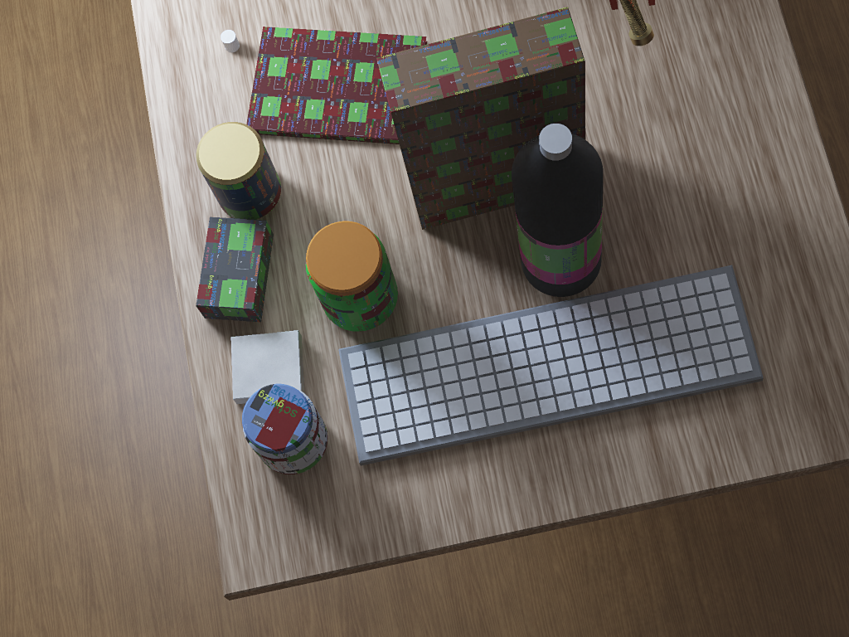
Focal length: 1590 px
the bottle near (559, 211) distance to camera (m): 1.51
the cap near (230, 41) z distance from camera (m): 1.85
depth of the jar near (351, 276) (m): 1.63
